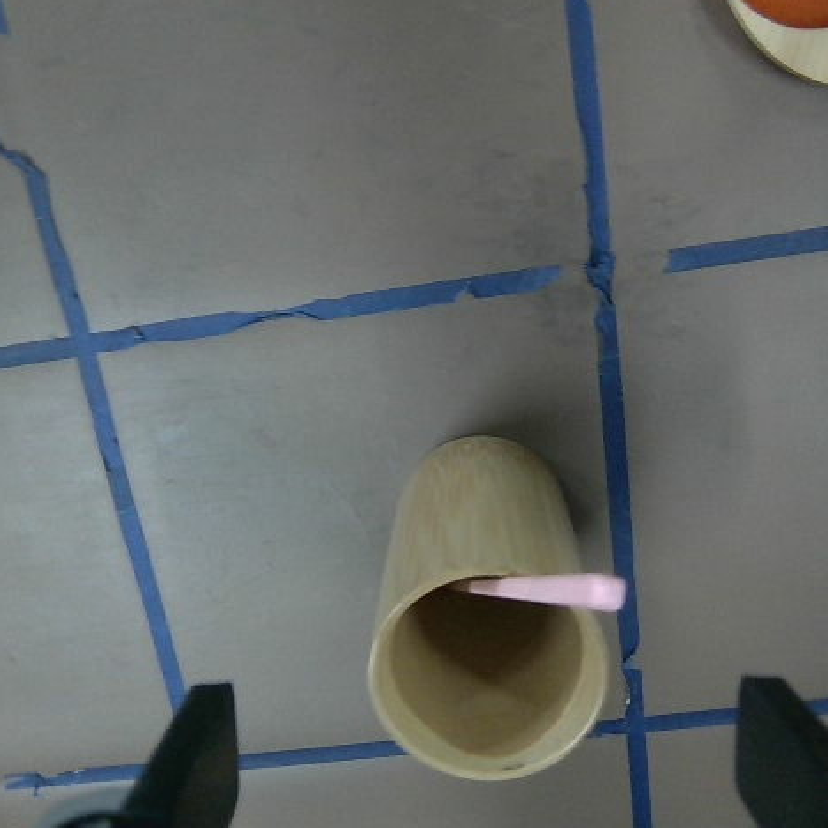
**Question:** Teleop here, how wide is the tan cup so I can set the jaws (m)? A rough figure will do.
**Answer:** 0.08

